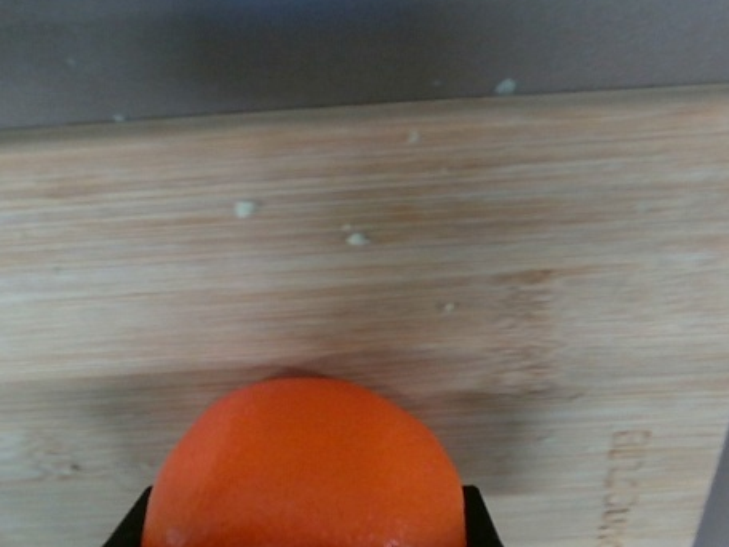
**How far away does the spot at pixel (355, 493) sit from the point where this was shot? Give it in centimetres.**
11.6 centimetres

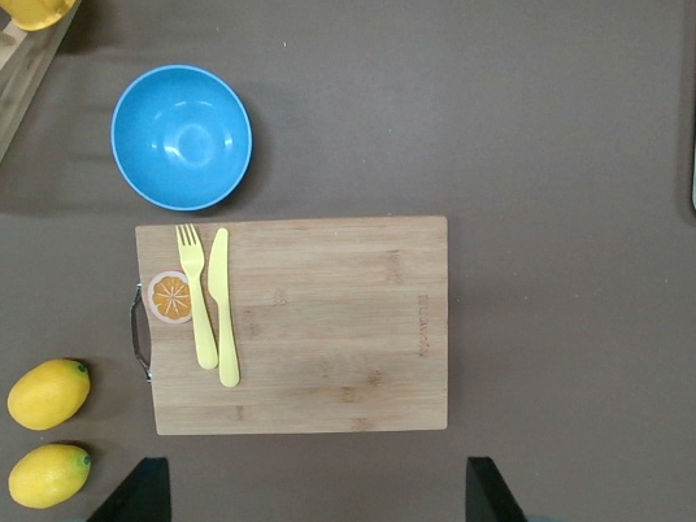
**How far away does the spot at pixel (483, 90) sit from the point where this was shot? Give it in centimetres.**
52.0 centimetres

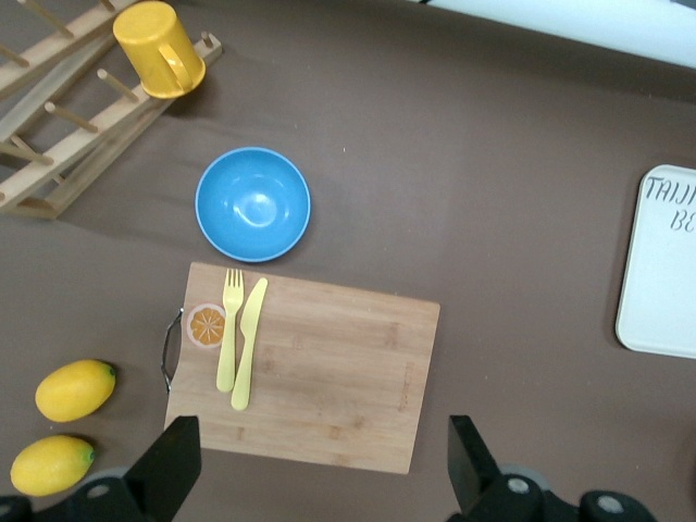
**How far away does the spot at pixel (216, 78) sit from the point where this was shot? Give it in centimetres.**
53.5 centimetres

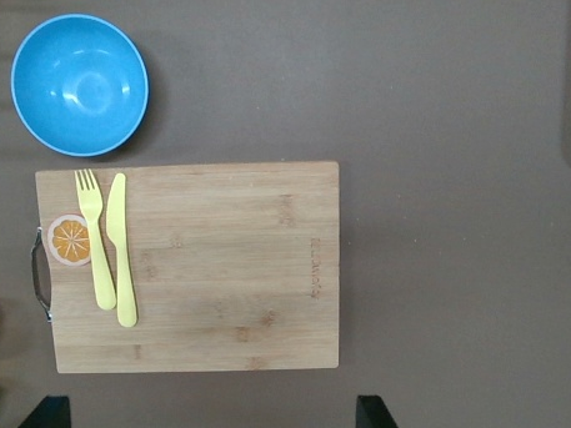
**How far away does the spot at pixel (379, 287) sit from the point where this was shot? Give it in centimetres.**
56.2 centimetres

